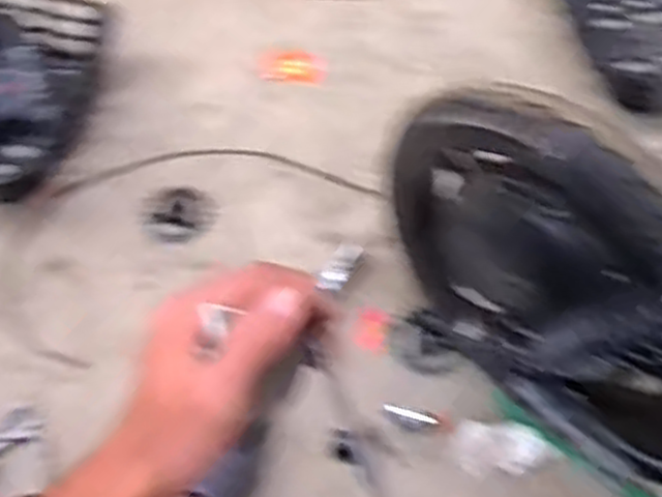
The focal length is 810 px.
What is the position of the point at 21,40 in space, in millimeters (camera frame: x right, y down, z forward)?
(-453, -302, 1128)

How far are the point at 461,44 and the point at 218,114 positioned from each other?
1.262 ft

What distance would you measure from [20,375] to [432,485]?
18.85 inches

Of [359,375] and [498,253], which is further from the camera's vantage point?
[359,375]

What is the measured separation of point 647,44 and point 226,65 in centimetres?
62.6

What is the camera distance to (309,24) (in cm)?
123.0

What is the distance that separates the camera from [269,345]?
1.160 ft

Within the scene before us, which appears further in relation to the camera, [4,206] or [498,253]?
[4,206]

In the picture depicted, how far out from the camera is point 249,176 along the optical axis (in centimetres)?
108.6

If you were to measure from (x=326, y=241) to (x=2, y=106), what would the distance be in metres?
0.486

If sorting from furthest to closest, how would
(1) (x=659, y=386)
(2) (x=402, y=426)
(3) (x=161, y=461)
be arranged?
(2) (x=402, y=426), (1) (x=659, y=386), (3) (x=161, y=461)

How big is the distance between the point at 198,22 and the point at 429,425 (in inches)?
27.40

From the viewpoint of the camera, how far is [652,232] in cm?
60.9

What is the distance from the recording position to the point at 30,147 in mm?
1076

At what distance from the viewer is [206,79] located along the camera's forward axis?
3.819 feet

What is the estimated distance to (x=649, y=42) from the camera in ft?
3.927

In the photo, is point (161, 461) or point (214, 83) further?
point (214, 83)

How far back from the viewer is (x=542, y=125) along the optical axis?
638 millimetres

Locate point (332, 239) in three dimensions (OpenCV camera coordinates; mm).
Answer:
(1, -14, 1038)

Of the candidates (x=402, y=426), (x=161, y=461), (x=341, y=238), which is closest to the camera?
(x=161, y=461)

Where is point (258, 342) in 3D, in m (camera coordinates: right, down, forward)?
(-0.032, 0.039, 0.352)

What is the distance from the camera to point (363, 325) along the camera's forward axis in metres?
0.964

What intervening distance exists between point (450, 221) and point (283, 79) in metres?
0.489
